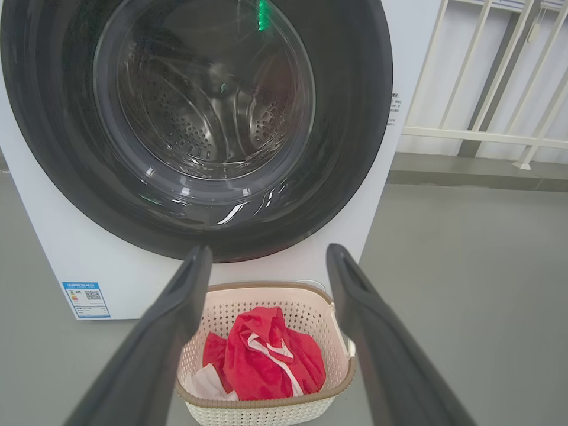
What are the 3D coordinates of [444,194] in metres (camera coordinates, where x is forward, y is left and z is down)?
(1.439, -0.778, -0.084)

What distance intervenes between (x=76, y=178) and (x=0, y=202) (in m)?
0.954

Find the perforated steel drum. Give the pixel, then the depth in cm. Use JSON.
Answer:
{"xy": [197, 130], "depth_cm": 47.9}

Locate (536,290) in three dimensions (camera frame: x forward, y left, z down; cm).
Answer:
(89.0, -78.1, 24.0)

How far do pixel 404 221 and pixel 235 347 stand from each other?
0.911 metres

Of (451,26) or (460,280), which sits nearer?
(460,280)

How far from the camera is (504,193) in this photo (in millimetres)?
1540

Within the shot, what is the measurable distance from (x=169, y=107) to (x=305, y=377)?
0.497 m

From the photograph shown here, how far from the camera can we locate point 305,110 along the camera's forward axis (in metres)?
0.451

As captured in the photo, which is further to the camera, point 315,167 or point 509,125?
point 509,125

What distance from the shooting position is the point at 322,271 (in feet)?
2.014

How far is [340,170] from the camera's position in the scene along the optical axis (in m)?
0.448

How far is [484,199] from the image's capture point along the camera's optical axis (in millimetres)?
1447

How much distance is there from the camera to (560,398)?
59.1 cm

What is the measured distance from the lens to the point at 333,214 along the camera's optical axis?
48.2 centimetres

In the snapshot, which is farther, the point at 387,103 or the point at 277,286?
the point at 277,286

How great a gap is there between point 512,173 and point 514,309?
1.092 m

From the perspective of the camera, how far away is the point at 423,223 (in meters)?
1.181
